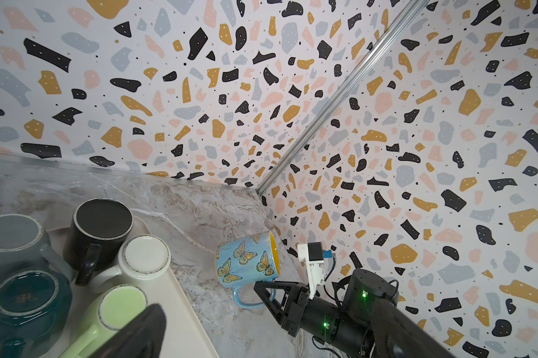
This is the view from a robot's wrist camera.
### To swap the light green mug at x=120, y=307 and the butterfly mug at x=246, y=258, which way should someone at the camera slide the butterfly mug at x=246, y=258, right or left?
left

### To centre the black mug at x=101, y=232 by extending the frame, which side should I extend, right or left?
left

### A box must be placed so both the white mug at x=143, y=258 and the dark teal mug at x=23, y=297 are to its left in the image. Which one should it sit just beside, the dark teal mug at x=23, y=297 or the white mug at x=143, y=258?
the white mug

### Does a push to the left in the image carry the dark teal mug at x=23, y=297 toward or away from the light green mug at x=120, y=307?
away from

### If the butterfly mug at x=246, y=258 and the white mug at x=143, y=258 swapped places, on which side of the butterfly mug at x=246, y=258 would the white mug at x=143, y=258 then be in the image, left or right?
right

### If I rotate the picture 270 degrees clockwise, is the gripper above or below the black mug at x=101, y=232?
above

